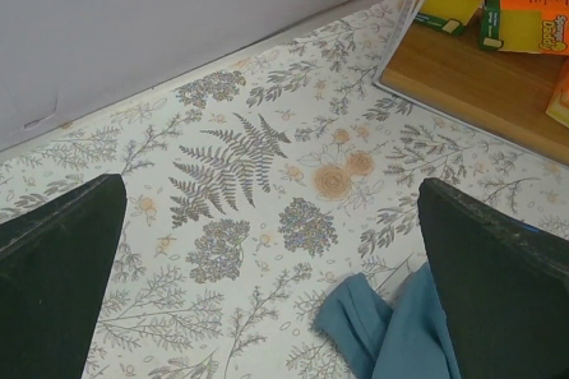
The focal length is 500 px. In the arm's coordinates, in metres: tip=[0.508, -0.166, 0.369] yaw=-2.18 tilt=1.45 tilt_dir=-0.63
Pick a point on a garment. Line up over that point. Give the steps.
Garment: at (399, 352)
Where the gripper would land: (215, 347)
Error right in the picture: about 0.143 m
Error up in the picture: about -0.003 m
Picture right, in the arm's axes = (cos(yaw), sin(yaw)) = (cos(-2.18), sin(-2.18)) = (-0.572, -0.820)
Picture up, in the arm's axes = (-sin(yaw), cos(yaw)) = (0.820, -0.572)
Move = error right * picture right + error up * picture up = 0.143 * (-0.572, -0.820) + (-0.003) * (0.820, -0.572) = (-0.084, -0.116) m
Target = tip + move = (0.508, -0.166) + (-0.084, -0.116) = (0.424, -0.282) m
Distance to move = sqrt((-0.084)^2 + (-0.116)^2) = 0.143 m
Lined up to begin with (within 0.02 m)? 0.143 >= 0.02, so no
